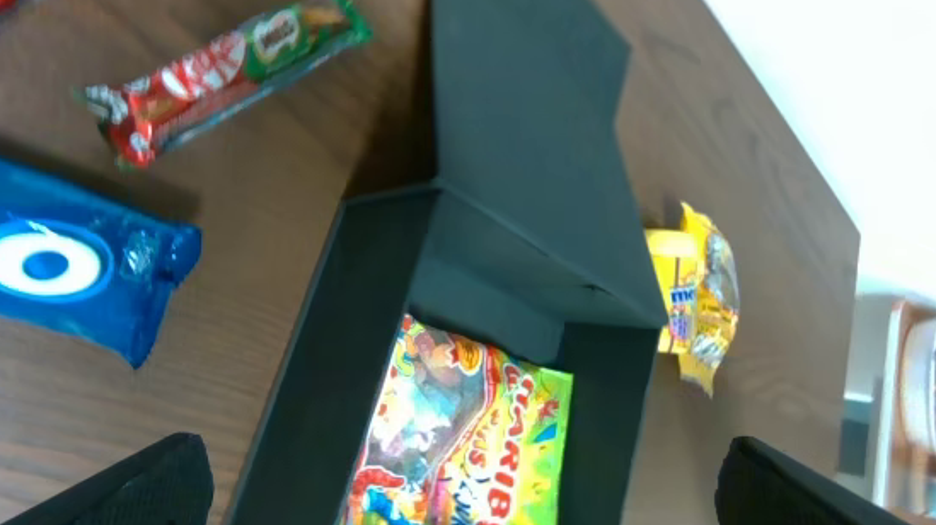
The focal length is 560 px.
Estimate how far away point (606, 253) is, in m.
0.324
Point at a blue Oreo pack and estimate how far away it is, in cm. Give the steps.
Position in the image: (33, 251)
Edge pixels: (15, 318), (58, 182)
Span in the image = sqrt((58 - 15)^2 + (318 - 182)^2) = 143 px
Actual span: about 4.7 cm
Distance = focal length * actual span / span in the image = 560 * 4.7 / 143 = 18.4 cm
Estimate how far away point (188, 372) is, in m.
0.241
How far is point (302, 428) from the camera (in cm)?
23.6
